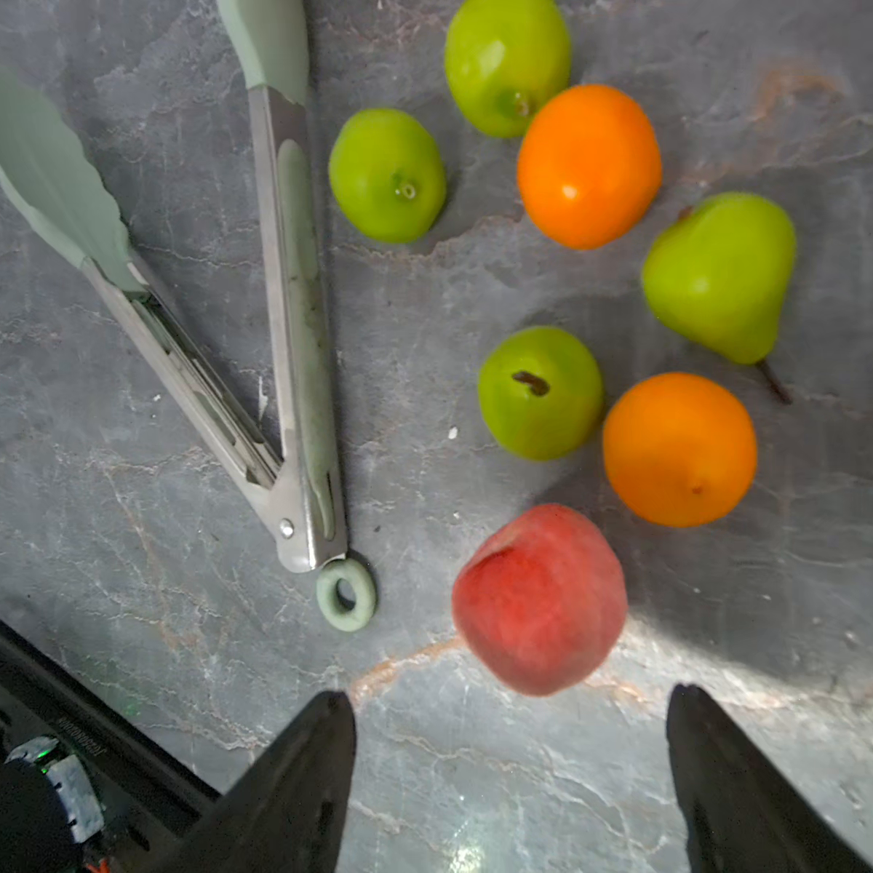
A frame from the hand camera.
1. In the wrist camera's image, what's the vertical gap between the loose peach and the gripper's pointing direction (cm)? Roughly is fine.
Up by 1 centimetre.
